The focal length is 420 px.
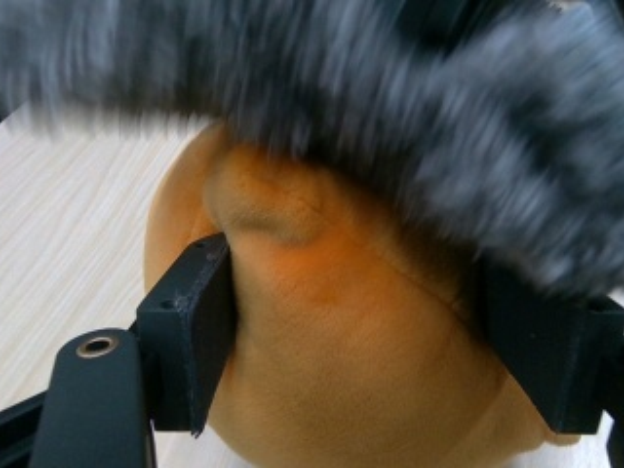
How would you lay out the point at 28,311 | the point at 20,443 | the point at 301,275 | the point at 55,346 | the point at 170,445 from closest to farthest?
the point at 20,443
the point at 301,275
the point at 170,445
the point at 55,346
the point at 28,311

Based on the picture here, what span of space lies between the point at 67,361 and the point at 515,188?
0.249 feet

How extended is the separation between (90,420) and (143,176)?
30.5 centimetres

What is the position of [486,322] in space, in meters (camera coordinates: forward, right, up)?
(0.092, 0.038, -0.019)

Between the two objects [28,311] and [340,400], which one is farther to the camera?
[28,311]

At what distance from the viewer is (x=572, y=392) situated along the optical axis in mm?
67

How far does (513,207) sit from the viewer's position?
73 mm

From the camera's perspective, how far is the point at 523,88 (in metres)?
0.066

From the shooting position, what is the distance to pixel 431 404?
85 mm

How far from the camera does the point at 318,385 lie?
0.274 feet

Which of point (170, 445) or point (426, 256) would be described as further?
point (170, 445)

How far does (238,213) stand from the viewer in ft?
0.280

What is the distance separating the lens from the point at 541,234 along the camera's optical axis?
0.243ft

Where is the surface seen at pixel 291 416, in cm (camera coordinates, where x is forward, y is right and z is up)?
(8.8, -0.4, -3.8)

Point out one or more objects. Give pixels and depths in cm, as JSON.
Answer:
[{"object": "orange ball", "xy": [346, 330], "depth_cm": 8.2}]

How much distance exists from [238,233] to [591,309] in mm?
64

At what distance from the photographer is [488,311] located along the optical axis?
9.0cm

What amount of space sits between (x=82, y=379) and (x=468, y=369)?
0.232ft
